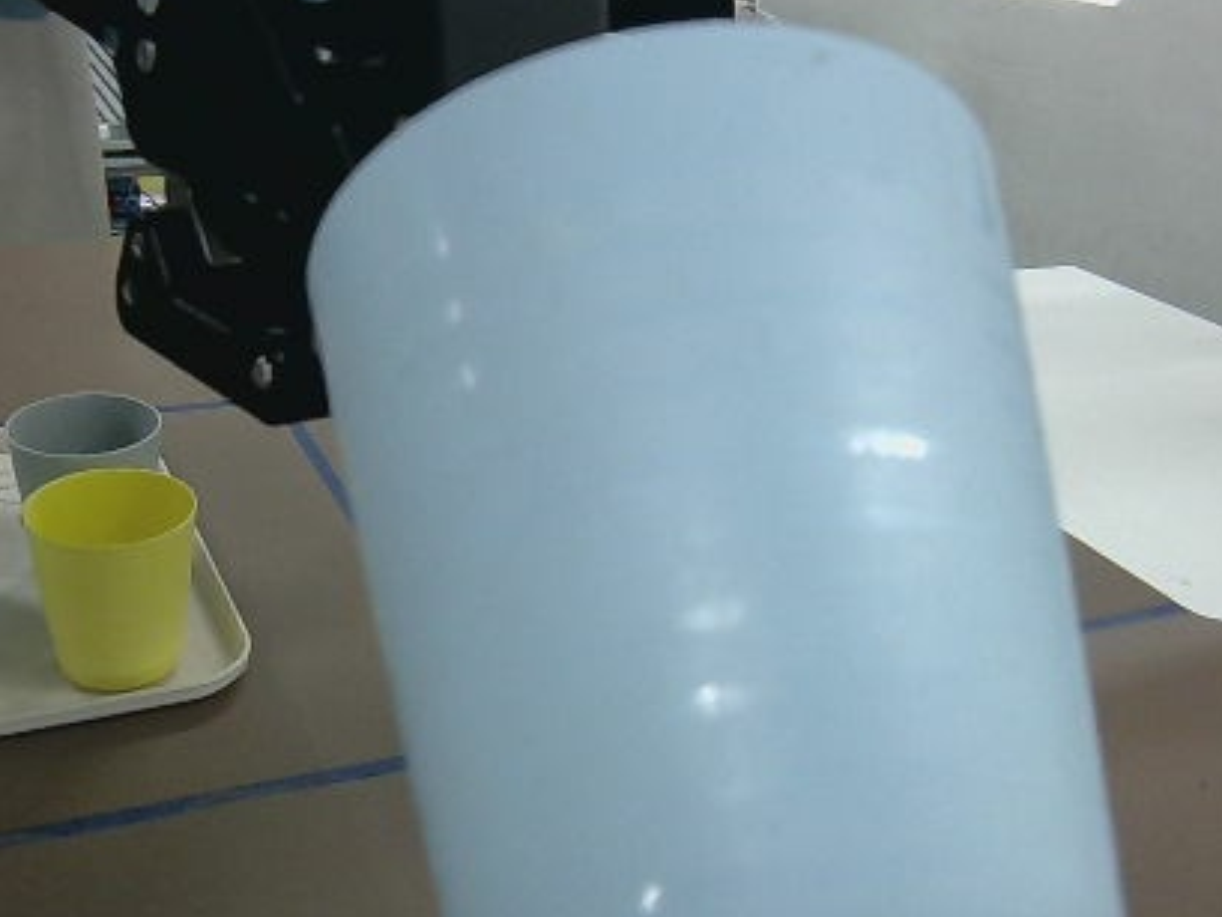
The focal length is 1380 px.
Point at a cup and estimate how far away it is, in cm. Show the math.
Position in the image: (112, 533)
Endpoints: (110, 470), (110, 691)
Size in pixels = 691 - 470 = 221 px
Real size: about 10.3 cm
Distance from the camera = focal length * real size / size in pixels = 1380 * 10.3 / 221 = 64.3 cm
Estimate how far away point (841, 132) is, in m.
0.139
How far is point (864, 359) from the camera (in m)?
0.134
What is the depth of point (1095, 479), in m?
1.128
